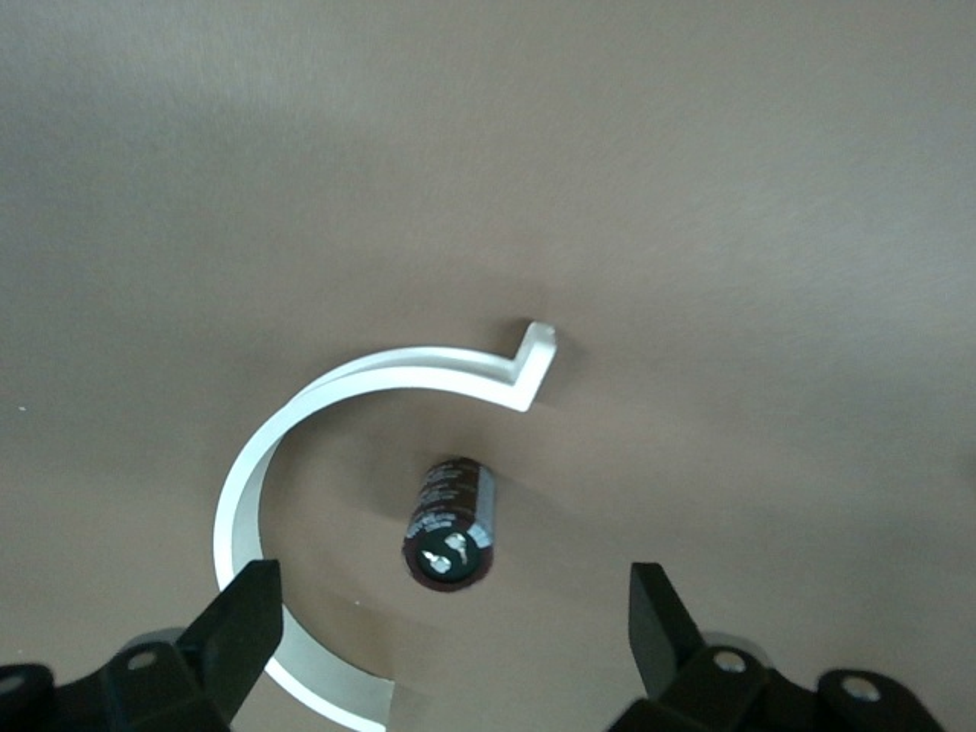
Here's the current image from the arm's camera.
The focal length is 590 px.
**What advance is still needed to bring the fingertips level with the capacitor at (450, 525)? Roughly is fine. Reply in plain English.**
About 2 cm, forward only.

**Identify whether the end effector should move up or down in the wrist image to point at the capacitor at (450, 525). Reply in plain English.**
Go up to aim at the capacitor at (450, 525).

